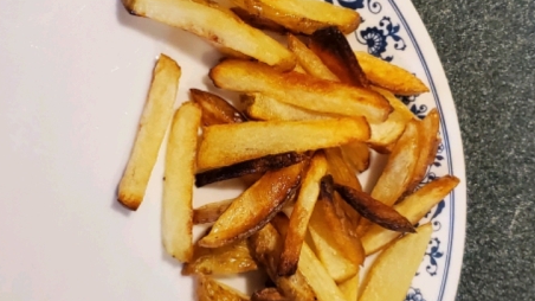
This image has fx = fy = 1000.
Input: For this image, determine the depth of the crispy fry at (300, 90).
(A) 21.4 centimetres
(B) 34.1 centimetres
(C) 54.4 centimetres
Output: B
Input: What is the depth value of the baked potato fries?
(A) 153.7 centimetres
(B) 34.1 centimetres
(C) 326.1 centimetres
(D) 72.4 centimetres
Output: B
Input: Would you say the point at (515, 90) or the point at (148, 46) is farther from the camera?
(A) the point at (515, 90)
(B) the point at (148, 46)
Output: A
